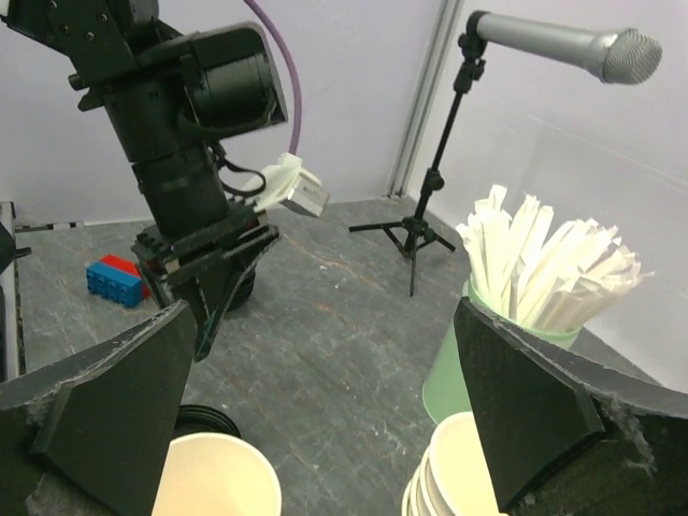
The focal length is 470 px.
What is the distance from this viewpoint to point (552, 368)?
92 mm

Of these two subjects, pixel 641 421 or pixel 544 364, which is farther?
pixel 544 364

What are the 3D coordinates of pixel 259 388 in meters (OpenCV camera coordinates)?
(-0.087, 0.135, 0.477)

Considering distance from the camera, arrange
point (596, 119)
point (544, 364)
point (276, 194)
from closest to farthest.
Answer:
point (544, 364) < point (276, 194) < point (596, 119)

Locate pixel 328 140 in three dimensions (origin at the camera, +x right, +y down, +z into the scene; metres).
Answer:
(-0.030, -0.226, 0.892)

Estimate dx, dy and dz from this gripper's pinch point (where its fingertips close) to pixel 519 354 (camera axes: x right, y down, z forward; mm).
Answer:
(44, 4, -48)

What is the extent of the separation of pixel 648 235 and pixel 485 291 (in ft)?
1.229

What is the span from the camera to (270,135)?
82.1cm

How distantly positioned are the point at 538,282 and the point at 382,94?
58.6 cm

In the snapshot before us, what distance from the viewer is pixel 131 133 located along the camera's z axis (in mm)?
297

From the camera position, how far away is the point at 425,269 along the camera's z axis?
29.67 inches

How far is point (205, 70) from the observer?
0.940 feet

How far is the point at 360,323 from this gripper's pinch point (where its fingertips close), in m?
0.459

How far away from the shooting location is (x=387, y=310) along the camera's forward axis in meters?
0.638

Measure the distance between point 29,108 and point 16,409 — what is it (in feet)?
2.293

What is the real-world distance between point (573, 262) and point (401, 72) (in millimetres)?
603

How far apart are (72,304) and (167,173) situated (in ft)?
0.999

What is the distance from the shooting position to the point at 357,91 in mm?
866

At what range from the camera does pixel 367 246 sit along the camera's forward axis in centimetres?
77.3

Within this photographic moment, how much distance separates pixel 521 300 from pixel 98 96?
351 mm

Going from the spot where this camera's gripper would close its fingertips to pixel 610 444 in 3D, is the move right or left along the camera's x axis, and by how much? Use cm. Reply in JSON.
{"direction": "right", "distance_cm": 4.6}

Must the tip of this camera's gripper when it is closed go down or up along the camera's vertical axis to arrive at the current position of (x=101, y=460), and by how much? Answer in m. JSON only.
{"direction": "down", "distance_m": 0.022}

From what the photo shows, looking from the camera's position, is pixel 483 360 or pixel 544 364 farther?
pixel 483 360

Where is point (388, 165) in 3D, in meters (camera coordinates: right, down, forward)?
(0.096, -0.201, 1.009)

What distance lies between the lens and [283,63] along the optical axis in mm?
764

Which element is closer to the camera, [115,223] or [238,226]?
[238,226]

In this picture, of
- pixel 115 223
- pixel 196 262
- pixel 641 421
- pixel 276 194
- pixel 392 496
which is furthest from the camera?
pixel 115 223
